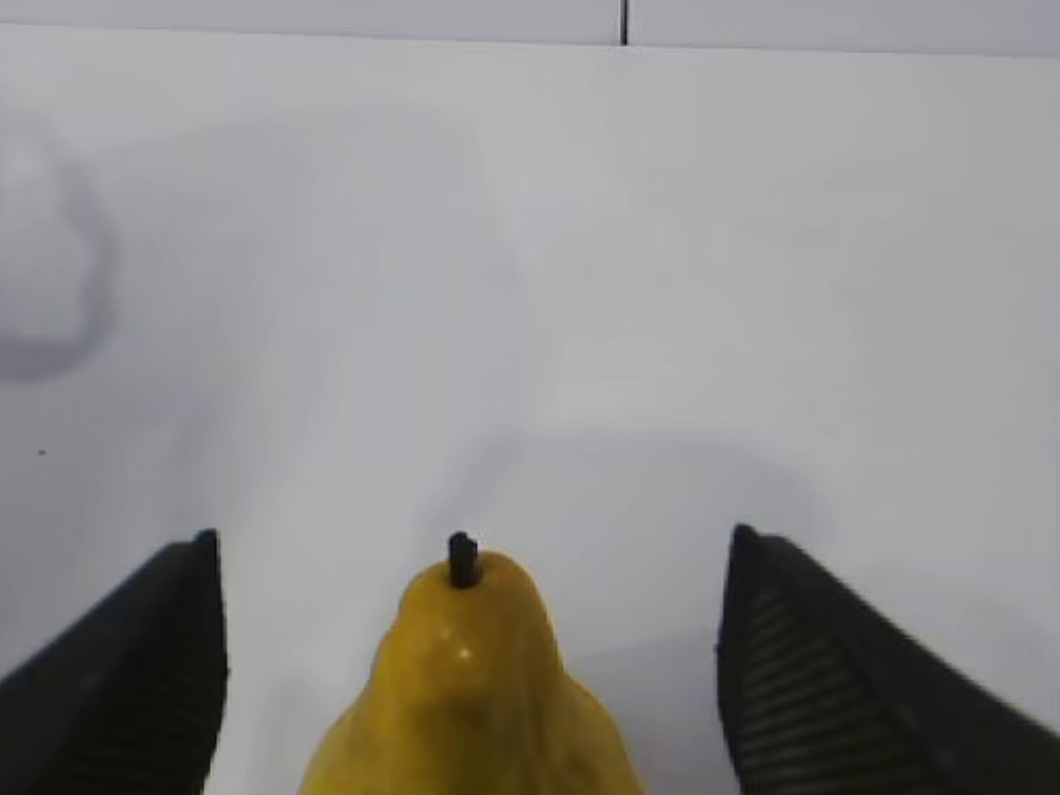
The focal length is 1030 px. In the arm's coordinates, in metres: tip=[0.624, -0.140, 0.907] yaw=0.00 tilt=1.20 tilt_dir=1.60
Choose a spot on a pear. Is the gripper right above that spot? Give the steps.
Pear: pixel (474, 785)
Where the gripper would land: (485, 738)
Gap right in the picture: about -0.002 m
Gap up in the picture: about -0.004 m
Picture right, in the arm's axes = (cos(yaw), sin(yaw)) = (cos(0.00), sin(0.00)) = (1.000, 0.000)
Picture up, in the arm's axes = (-sin(yaw), cos(yaw)) = (0.000, 1.000)
Move = gap right * picture right + gap up * picture up = -0.002 * (1.000, 0.000) + (-0.004) * (0.000, 1.000) = (-0.002, -0.004) m
New position = tip + move = (0.624, -0.140) + (-0.002, -0.004) = (0.622, -0.144) m
Distance to move = sqrt((-0.002)^2 + (-0.004)^2) = 0.004 m
Lined up (within 0.02 m)? 0.004 < 0.02, so yes
